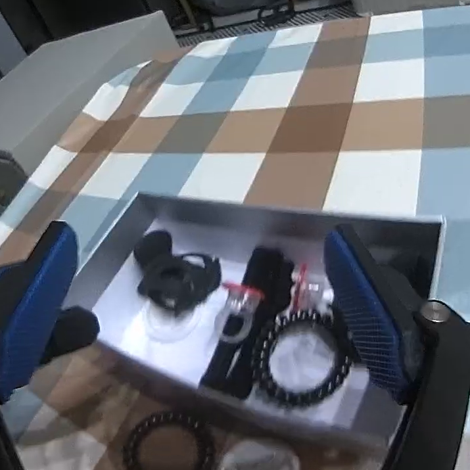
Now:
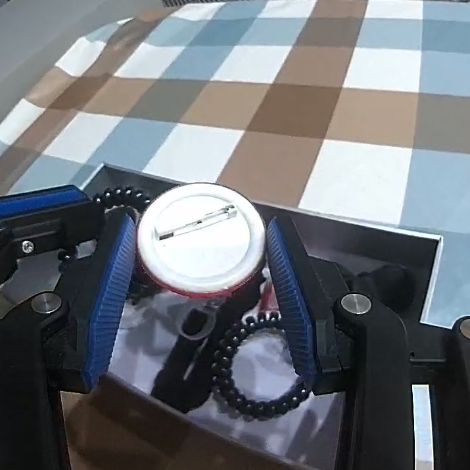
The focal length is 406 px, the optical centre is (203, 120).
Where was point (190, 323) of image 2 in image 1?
[229, 326]
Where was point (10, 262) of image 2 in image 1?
moved
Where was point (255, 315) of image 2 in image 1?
[287, 314]
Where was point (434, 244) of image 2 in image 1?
[437, 226]
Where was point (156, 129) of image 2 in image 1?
[184, 160]
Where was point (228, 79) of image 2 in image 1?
[247, 108]
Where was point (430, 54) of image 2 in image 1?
[432, 60]
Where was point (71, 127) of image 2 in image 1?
[104, 167]
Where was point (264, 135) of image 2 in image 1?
[284, 155]
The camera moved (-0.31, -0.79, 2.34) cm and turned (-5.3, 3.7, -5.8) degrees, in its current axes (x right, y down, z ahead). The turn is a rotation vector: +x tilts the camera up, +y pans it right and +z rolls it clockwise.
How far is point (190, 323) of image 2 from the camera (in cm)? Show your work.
In image 1: (229, 326)
Lens distortion: too large to triangulate
Depth ~ 18.3 cm
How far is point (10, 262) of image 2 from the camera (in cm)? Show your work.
In image 1: it moved, so can't triangulate
Depth ~ 12.2 cm
